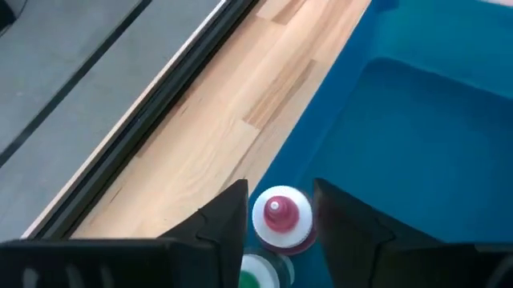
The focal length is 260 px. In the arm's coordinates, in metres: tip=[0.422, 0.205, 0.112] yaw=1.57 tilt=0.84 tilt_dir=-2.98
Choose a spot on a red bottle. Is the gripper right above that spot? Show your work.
Red bottle: at (280, 218)
Going straight down, the gripper lands at: (283, 194)
Error right in the image: about -0.001 m
Error up in the image: about -0.010 m
Image right, in the arm's axes = (cos(yaw), sin(yaw)) = (cos(1.57), sin(1.57)) = (0.001, 1.000)
Image up, in the arm's axes = (-sin(yaw), cos(yaw)) = (-1.000, 0.001)
Move = error right * image right + error up * image up = -0.001 * (0.001, 1.000) + (-0.010) * (-1.000, 0.001) = (0.010, -0.001) m
Goal = tip + move = (0.422, 0.205) + (0.010, -0.001) = (0.432, 0.204) m
Length of the move = sqrt(0.010^2 + (-0.001)^2) = 0.010 m
Lined up (within 0.02 m)? 0.010 < 0.02, so yes
